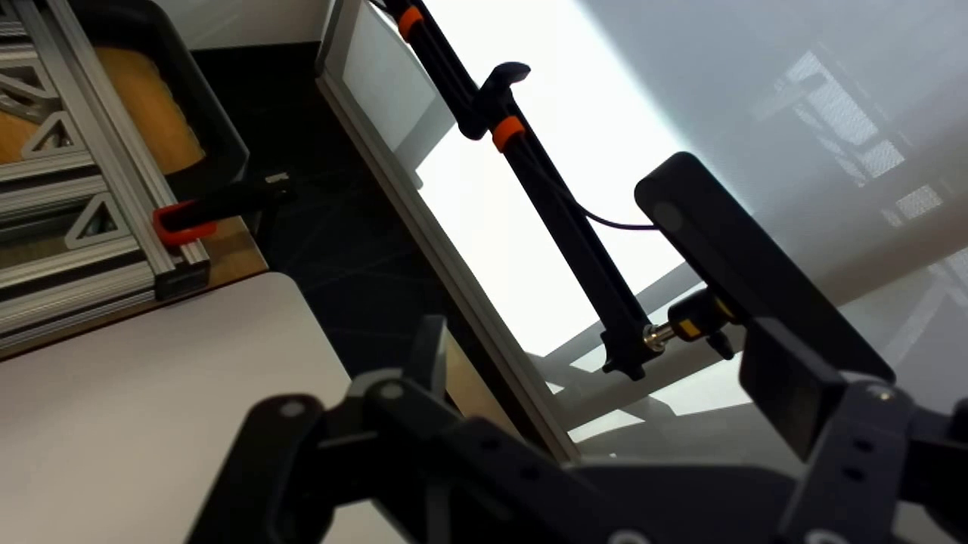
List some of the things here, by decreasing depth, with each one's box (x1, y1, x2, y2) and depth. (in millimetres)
black tray: [70, 0, 249, 201]; 507 mm
black mounting arm: [385, 0, 659, 379]; 421 mm
aluminum profile frame: [13, 0, 175, 275]; 416 mm
aluminum profile frame: [0, 150, 95, 187]; 404 mm
red and black clamp: [153, 175, 293, 247]; 399 mm
aluminum profile frame: [0, 292, 154, 349]; 387 mm
aluminum profile frame: [0, 175, 107, 218]; 384 mm
aluminum profile frame: [0, 236, 140, 289]; 361 mm
aluminum profile frame: [0, 262, 154, 334]; 347 mm

